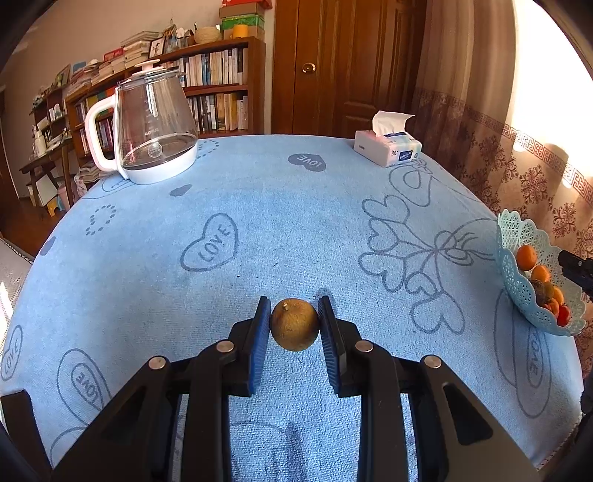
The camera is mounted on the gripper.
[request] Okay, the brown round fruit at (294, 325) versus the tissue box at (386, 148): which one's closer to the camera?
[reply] brown round fruit
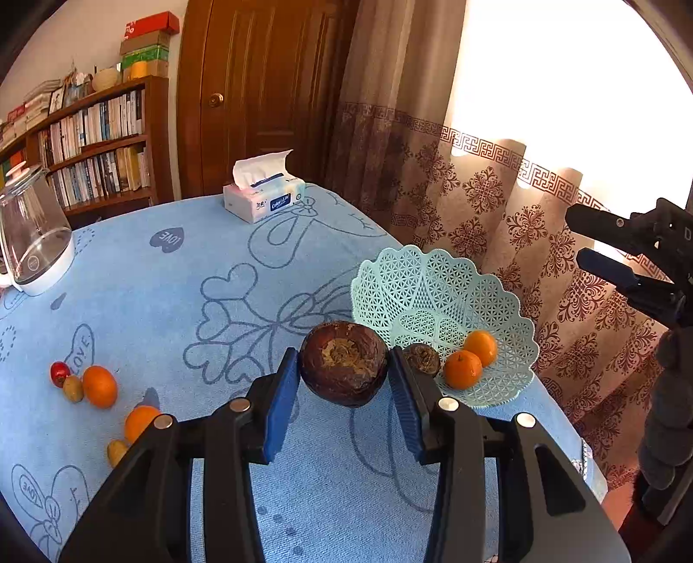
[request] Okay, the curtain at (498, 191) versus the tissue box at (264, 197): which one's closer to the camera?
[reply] tissue box
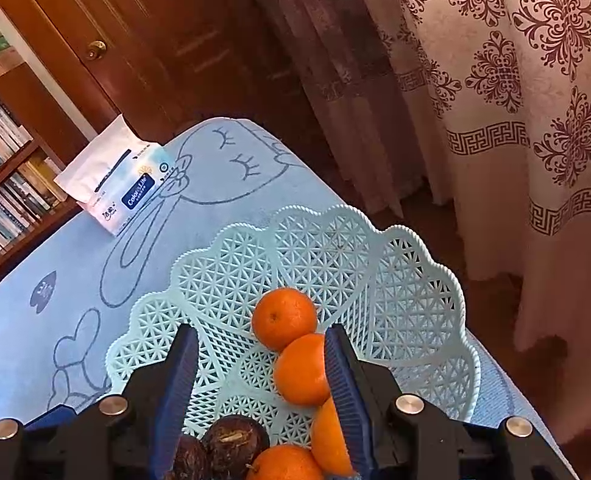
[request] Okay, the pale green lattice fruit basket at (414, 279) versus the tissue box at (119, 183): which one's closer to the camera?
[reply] pale green lattice fruit basket
